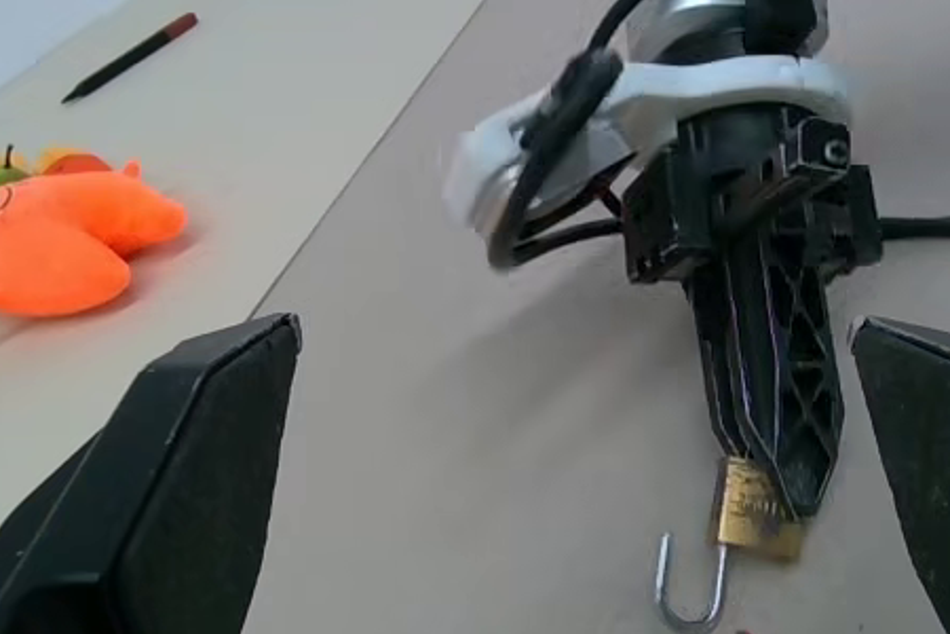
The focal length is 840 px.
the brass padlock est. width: 0.7 in
